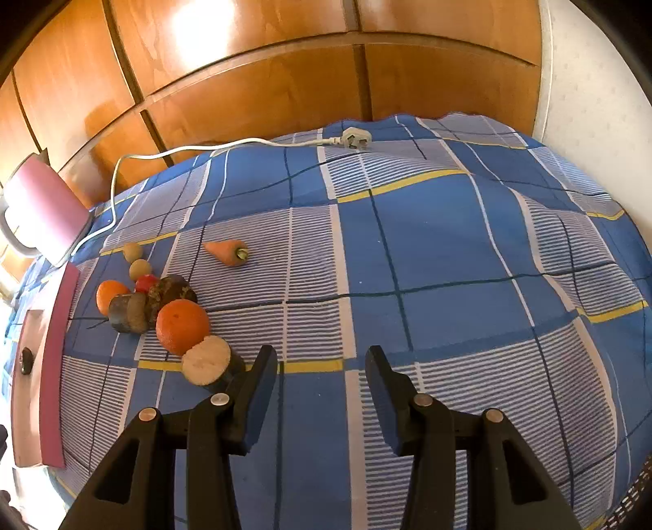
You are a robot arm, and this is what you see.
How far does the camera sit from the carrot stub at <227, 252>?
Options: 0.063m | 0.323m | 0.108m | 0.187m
0.187m
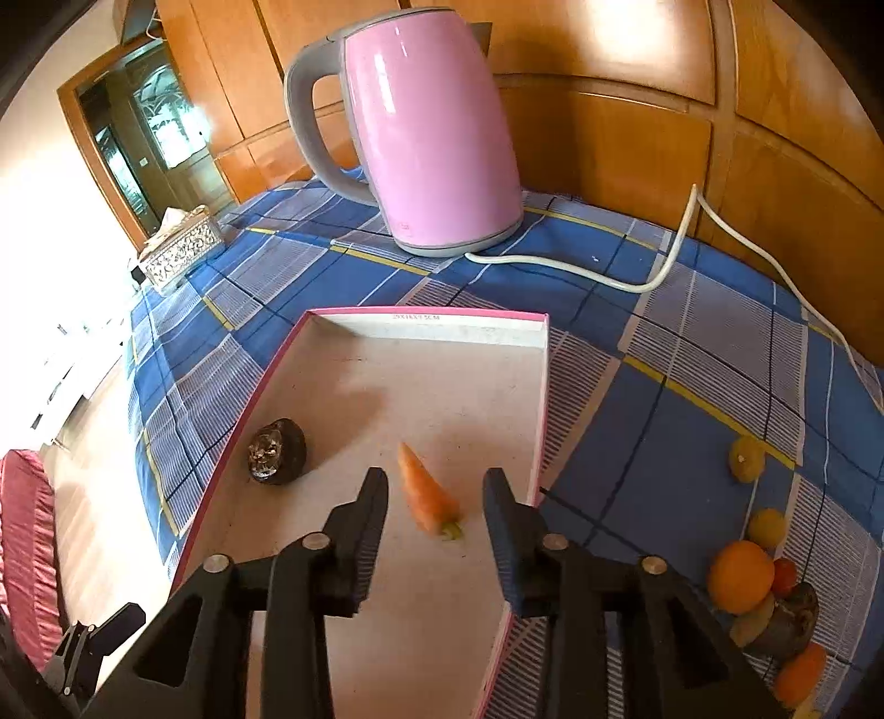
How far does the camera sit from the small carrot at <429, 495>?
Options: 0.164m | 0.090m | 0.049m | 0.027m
0.164m
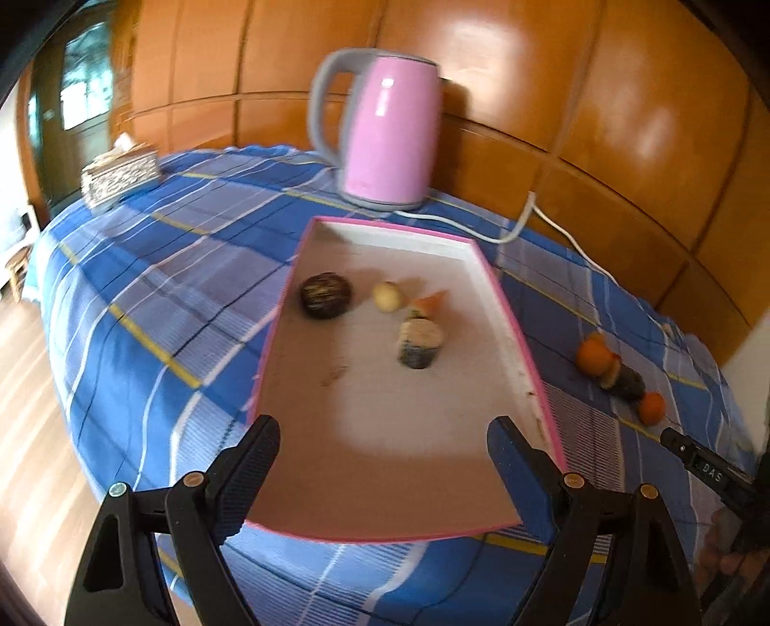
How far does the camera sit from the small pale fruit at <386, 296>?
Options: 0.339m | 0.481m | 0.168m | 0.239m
0.239m
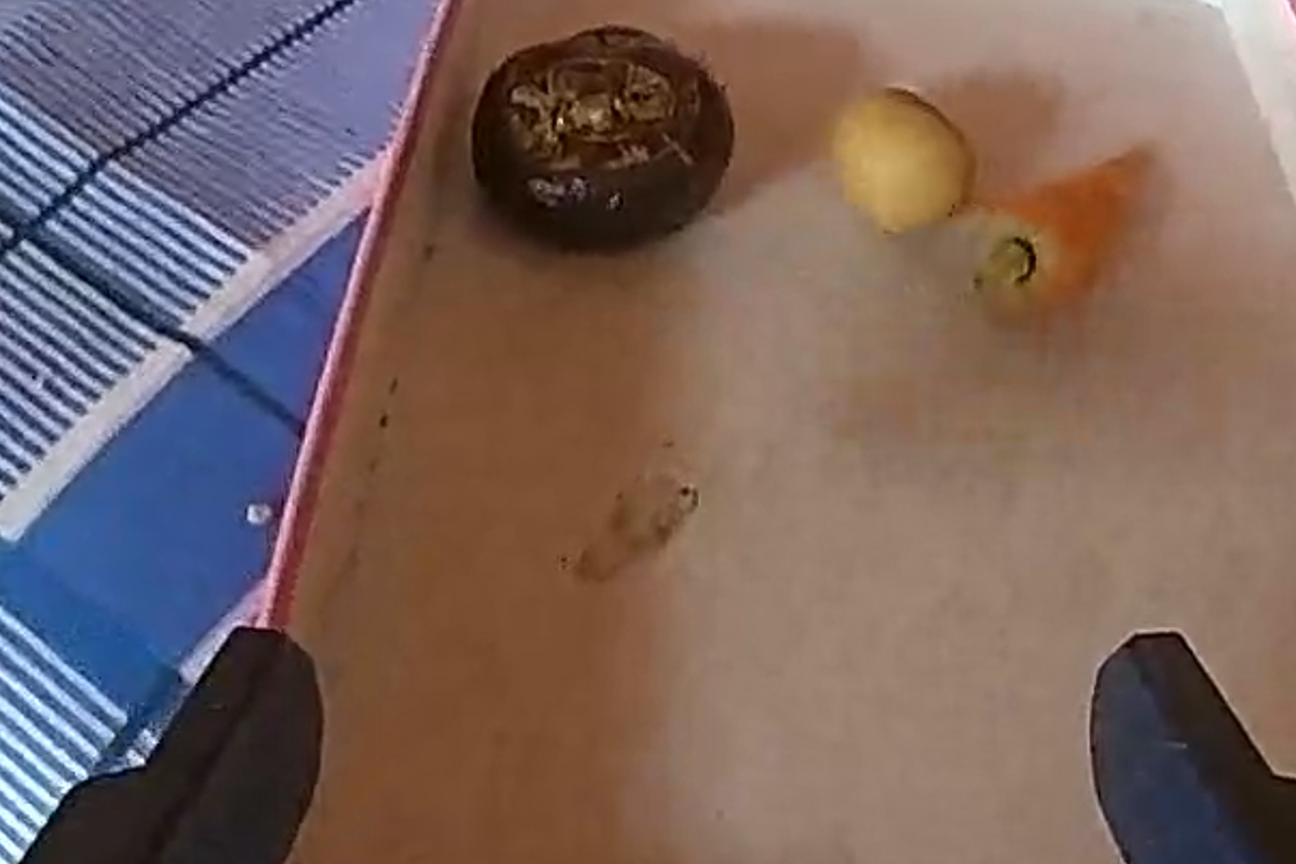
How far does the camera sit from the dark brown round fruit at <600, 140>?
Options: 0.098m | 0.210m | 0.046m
0.210m
